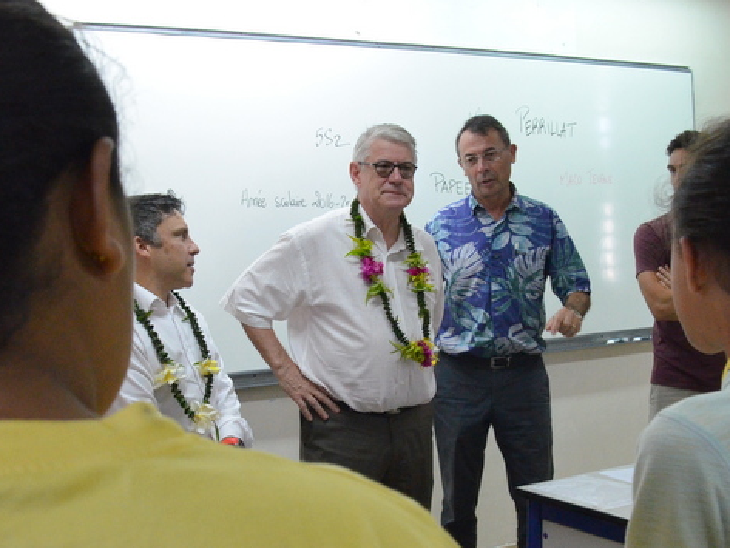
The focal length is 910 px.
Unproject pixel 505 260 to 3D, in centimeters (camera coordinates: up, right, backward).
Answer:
(5, 55, -357)

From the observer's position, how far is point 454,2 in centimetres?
431

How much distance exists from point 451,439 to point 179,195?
4.68ft

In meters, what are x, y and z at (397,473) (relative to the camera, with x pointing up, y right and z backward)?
(-0.70, 0.11, -3.18)

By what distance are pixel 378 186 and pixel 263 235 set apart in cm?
70

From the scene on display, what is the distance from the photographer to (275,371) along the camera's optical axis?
3.17 m

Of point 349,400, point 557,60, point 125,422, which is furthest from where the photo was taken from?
point 557,60

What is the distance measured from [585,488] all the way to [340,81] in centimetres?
218

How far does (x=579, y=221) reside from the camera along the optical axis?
15.4ft

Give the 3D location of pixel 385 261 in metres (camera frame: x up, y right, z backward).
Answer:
(0.04, 0.07, -3.29)

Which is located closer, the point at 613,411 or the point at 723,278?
the point at 723,278

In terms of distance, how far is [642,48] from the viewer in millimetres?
4990

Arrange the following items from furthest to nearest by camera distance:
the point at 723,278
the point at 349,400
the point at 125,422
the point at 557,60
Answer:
the point at 557,60 → the point at 349,400 → the point at 723,278 → the point at 125,422

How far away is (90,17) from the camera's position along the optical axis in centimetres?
344

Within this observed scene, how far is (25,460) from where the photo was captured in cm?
49

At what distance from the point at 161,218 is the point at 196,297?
85cm

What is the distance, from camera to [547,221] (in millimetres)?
3694

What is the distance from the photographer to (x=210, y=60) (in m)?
3.65

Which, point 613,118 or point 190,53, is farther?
point 613,118

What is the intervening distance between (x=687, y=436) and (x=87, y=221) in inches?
28.7

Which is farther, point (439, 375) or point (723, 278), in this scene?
point (439, 375)

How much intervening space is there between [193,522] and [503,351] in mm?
3073

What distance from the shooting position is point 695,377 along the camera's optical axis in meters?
3.21
